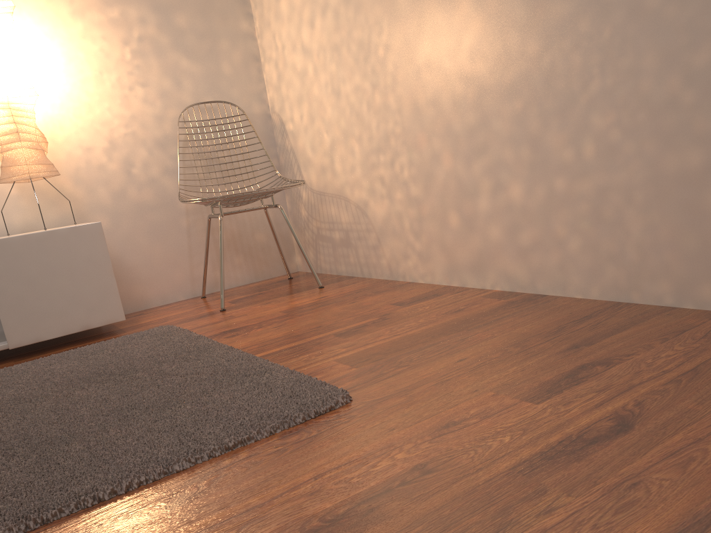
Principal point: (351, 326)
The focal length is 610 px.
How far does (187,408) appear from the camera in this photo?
4.57 feet

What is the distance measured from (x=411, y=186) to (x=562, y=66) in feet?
2.55

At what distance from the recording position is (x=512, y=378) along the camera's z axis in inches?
51.6

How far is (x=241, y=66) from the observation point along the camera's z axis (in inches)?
119

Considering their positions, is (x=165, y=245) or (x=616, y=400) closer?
(x=616, y=400)

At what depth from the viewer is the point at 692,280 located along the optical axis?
5.15 ft

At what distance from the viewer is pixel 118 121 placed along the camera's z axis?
2746 mm

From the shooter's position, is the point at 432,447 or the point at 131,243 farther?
the point at 131,243

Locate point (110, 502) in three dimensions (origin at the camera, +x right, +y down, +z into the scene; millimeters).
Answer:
(-410, 301, 1046)

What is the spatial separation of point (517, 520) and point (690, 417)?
0.41 m

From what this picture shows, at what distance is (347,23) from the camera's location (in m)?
2.44

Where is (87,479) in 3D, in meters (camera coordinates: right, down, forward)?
(-0.47, 0.27, 1.09)

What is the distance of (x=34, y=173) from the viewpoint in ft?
7.73

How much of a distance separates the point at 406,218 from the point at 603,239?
0.88 metres

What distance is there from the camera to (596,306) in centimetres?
175

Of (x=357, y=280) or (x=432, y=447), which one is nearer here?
(x=432, y=447)

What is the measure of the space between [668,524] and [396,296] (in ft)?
5.26

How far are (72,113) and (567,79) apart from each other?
6.70 ft

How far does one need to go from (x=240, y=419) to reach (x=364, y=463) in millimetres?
350

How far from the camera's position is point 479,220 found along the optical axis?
2.13 m

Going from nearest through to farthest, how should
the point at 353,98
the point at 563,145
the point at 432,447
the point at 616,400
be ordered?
the point at 432,447 < the point at 616,400 < the point at 563,145 < the point at 353,98

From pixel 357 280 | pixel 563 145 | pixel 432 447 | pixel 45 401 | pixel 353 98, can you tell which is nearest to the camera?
pixel 432 447

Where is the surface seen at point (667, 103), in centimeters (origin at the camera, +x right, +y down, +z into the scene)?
(78, -55, 150)
